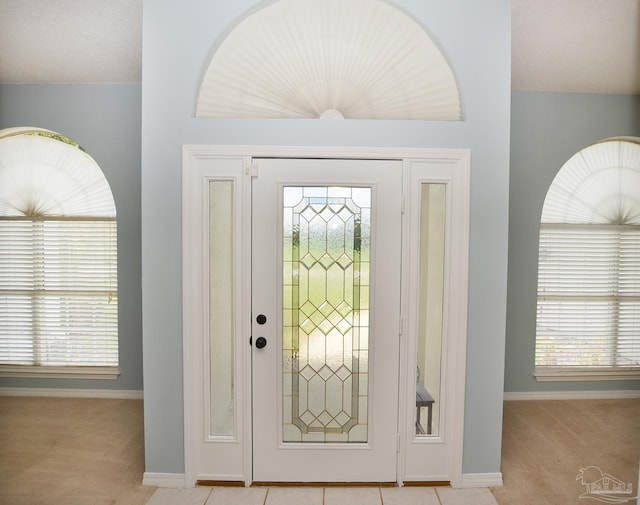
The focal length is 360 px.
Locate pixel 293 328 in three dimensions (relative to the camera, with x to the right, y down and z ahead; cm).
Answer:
(-17, 49, 229)

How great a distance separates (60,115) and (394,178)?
316 cm

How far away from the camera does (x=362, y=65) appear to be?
229cm

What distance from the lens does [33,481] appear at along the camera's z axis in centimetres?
234

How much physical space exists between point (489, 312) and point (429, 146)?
1120 millimetres

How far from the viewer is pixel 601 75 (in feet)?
10.3

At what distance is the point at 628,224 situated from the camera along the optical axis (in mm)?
3547

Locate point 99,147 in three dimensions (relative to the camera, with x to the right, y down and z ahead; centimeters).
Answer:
(-204, -97, 333)

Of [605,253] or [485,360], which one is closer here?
[485,360]

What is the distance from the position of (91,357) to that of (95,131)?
7.14ft

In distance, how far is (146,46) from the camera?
2.21 meters

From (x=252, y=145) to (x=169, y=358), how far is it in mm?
1440

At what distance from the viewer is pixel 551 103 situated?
3.36m

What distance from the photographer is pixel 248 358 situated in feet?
7.45

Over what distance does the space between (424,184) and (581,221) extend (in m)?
2.32

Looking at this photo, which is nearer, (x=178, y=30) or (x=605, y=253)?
(x=178, y=30)

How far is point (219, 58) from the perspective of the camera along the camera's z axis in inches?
88.7

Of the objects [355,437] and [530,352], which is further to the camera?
[530,352]

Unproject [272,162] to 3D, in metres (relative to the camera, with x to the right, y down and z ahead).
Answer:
(-0.30, -0.56, 2.24)

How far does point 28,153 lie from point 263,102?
272 centimetres

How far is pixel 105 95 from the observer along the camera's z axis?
3.29 m
